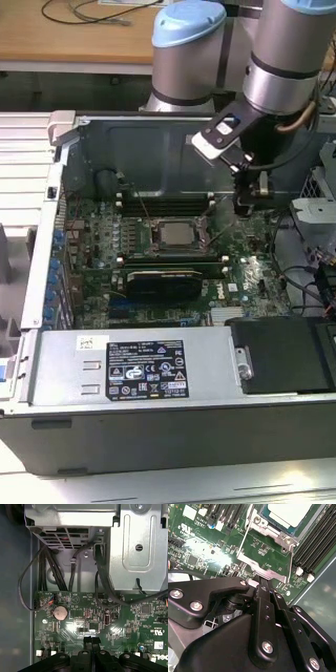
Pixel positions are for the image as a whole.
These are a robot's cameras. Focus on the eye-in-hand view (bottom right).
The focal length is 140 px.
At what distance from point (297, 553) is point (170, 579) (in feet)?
0.64

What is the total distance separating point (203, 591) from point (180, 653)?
0.111 ft

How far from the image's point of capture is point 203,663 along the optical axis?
0.05 meters

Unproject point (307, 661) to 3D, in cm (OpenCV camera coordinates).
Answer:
(2.6, 3.5, 6.5)

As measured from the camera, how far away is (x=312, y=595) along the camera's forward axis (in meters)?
0.20

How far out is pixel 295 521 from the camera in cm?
16.2

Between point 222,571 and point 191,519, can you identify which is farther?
point 222,571

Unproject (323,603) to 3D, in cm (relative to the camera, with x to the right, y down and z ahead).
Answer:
(9.1, 1.9, 17.5)

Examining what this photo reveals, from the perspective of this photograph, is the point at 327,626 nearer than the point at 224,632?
No

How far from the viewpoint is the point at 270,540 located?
0.18 m

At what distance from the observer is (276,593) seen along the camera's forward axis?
13.7 centimetres

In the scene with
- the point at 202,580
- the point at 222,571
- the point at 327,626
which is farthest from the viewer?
the point at 222,571

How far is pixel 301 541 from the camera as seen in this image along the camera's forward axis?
18.2cm

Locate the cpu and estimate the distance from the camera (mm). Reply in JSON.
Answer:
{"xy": [292, 512], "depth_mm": 158}

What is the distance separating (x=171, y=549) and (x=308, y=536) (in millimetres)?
180

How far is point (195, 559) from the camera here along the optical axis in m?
0.19

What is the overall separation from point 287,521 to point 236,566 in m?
0.09

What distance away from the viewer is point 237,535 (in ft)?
0.58
